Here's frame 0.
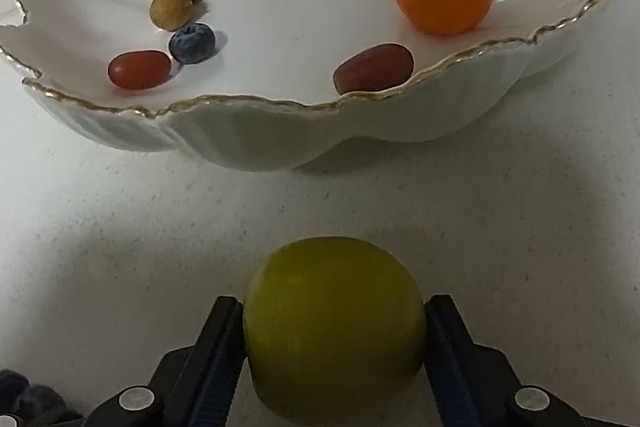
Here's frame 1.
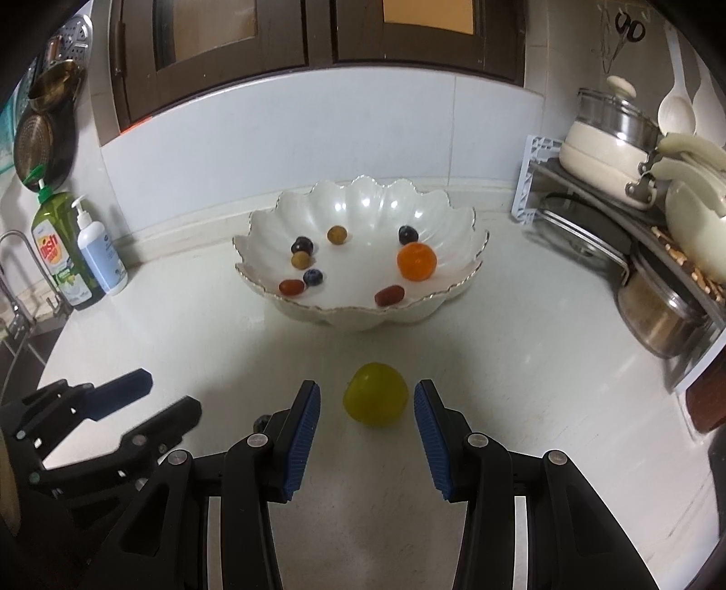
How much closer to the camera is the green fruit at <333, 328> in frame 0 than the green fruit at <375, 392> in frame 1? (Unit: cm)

9.1 cm

